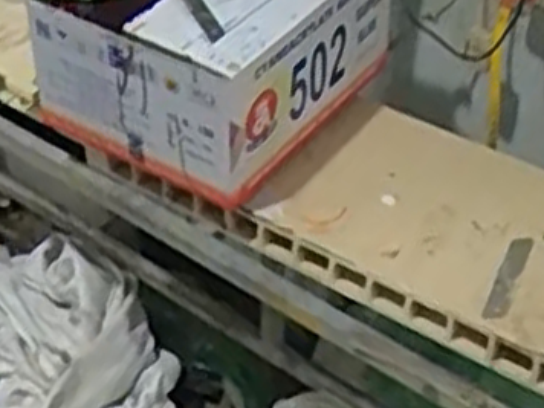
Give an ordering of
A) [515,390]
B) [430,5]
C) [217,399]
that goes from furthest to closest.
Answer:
[217,399] > [430,5] > [515,390]

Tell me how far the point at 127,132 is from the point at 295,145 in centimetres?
16.3

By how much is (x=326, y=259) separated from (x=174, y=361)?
459 millimetres

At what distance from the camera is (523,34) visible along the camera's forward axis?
3.584ft

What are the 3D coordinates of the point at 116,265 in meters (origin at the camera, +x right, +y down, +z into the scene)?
(-0.195, 0.076, 1.320)

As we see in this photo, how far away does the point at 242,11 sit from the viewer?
0.87 meters

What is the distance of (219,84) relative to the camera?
0.83m

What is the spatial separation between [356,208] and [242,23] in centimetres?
19.9

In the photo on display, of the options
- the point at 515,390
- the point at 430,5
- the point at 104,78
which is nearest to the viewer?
the point at 515,390

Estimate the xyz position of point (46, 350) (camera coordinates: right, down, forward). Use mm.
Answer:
(-266, 173, 1249)

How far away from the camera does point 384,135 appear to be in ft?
3.30

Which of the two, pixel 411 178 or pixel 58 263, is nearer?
pixel 411 178

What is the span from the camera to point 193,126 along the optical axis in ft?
2.86

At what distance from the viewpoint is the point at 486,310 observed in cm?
82.2

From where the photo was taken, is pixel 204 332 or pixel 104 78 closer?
pixel 104 78

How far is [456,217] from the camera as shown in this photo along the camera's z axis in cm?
93.8

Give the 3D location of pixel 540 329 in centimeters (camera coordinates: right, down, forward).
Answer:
(21.2, 9.9, 82.0)

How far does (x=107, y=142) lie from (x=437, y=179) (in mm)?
306

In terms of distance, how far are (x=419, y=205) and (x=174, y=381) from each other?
1.532ft

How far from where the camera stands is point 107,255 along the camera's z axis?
132.7cm

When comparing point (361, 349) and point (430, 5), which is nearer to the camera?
point (361, 349)

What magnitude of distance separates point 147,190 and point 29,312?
1.214 ft

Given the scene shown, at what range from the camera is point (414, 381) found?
2.752 feet
